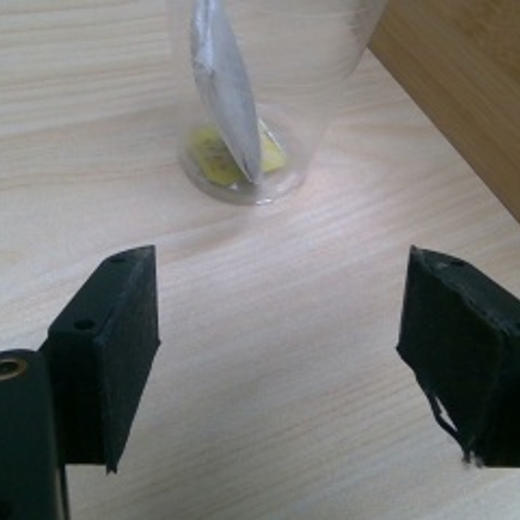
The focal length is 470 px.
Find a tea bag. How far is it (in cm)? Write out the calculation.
Position in the image: (217, 68)
Edges: (202, 99), (250, 85)
Size in pixels = √((250 − 202)² + (99 − 85)²) = 50 px
Physical size ≈ 1.4 cm
Depth = focal length × physical size / size in pixels = 470 × 1.4 / 50 = 13.2 cm
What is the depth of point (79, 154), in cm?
17.0
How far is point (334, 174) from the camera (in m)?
0.180
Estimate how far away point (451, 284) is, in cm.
8.5
